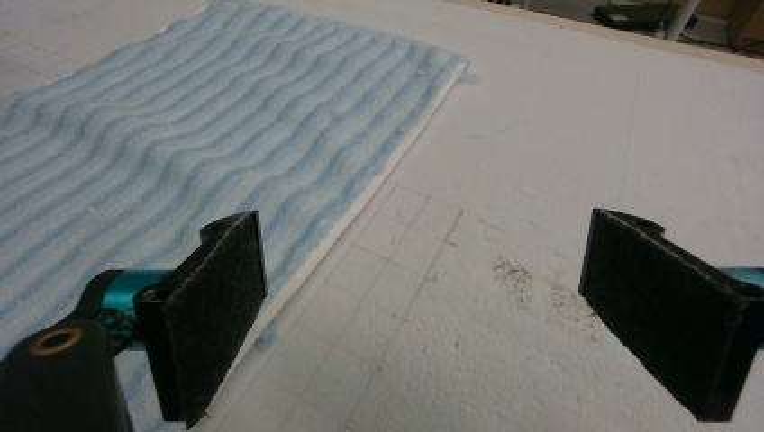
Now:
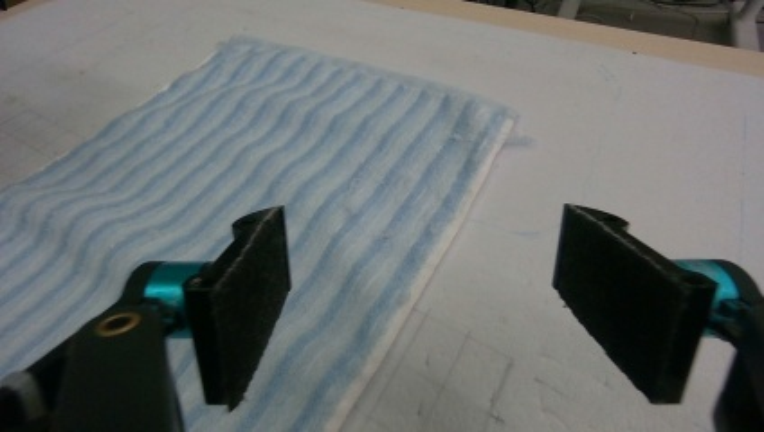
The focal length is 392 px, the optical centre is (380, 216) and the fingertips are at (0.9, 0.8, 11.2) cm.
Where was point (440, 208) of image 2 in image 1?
[407, 117]
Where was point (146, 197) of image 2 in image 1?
[154, 105]
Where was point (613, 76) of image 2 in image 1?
[544, 41]
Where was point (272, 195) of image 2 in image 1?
[268, 105]
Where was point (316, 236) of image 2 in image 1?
[306, 132]
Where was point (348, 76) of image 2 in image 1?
[329, 29]
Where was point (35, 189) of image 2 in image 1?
[46, 94]
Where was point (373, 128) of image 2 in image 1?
[352, 65]
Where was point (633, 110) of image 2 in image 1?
[558, 64]
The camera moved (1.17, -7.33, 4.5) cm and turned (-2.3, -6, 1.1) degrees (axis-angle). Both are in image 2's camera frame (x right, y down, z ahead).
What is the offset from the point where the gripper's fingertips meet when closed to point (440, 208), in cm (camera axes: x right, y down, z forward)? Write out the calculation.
Match in image 1: (407, 117)
Lens distortion: small
With the camera's turn undone = (407, 117) rotated by (2.3, 6, -1.1) degrees = (447, 98)
Disparity in y = 98 - 208 = -110 px
Pixels from centre = 98 - 216 = -118 px
Depth = (focal length × move down - pixels from centre × move ahead) / disparity = (392 × (-7.33) - (-118) × 4.5) / (-110) = (-2873.36 - (-531)) / (-110) = -2342.36 / (-110) = 21.3 cm
Right of the camera = (x - centre x) × depth / focal length = (440 - 380) × 21.3 / 392 = 3.3 cm
Down from the camera = (y - centre y) × depth / focal length = (208 - 216) × 21.3 / 392 = -0.4 cm
From the fingertips = (right, down, depth) - fingertips = (3.3, -0.4, 21.3) - (0.9, 0.8, 11.2) = (2.4, -1.2, 10.1) cm
Is that point where the fingertips would close? no
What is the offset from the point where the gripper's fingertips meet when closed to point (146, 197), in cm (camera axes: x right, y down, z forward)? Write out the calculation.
Match in image 1: (154, 105)
Lens distortion: small
With the camera's turn undone = (154, 105) rotated by (2.3, 6, -1.1) degrees = (201, 98)
Disparity in y = 98 - 197 = -99 px
Pixels from centre = 98 - 216 = -118 px
Depth = (focal length × move down - pixels from centre × move ahead) / disparity = (392 × (-7.33) - (-118) × 4.5) / (-99) = (-2873.36 - (-531)) / (-99) = -2342.36 / (-99) = 23.7 cm
Right of the camera = (x - centre x) × depth / focal length = (146 - 380) × 23.7 / 392 = -14.1 cm
Down from the camera = (y - centre y) × depth / focal length = (197 - 216) × 23.7 / 392 = -1.1 cm
From the fingertips = (right, down, depth) - fingertips = (-14.1, -1.1, 23.7) - (0.9, 0.8, 11.2) = (-15.0, -1.9, 12.5) cm
Is that point where the fingertips would close? no
